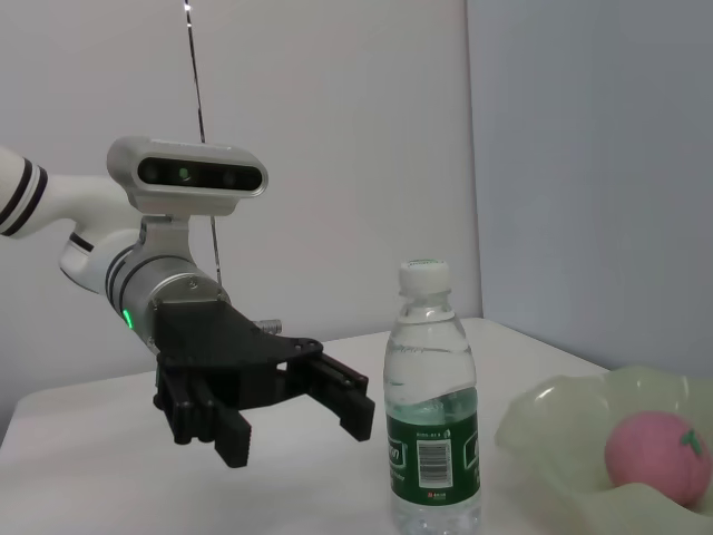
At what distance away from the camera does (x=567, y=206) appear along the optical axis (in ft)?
2.50

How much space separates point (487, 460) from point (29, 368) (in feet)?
1.80

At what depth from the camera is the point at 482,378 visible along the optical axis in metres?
0.73

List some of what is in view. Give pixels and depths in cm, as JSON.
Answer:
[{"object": "peach", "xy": [657, 457], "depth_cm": 43.5}, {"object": "bottle", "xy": [433, 414], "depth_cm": 41.7}]

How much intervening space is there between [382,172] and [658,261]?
37.9cm

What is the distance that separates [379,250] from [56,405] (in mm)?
433

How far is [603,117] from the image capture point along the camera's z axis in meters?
0.69

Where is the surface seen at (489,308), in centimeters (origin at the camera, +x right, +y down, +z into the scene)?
(17.6, 5.5, 94.5)

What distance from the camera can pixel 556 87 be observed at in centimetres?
75.1

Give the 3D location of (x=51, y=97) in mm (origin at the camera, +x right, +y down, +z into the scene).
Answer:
(-349, -192, 763)

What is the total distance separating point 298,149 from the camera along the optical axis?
0.86m

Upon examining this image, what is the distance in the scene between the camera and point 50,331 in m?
0.80

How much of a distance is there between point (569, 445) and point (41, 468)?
43.7 centimetres

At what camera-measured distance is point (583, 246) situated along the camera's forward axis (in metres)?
0.75

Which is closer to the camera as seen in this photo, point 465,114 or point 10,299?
point 10,299

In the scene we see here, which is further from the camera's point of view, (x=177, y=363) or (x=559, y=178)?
(x=559, y=178)

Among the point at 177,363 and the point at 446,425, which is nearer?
the point at 177,363

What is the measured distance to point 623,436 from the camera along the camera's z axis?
45.7 cm
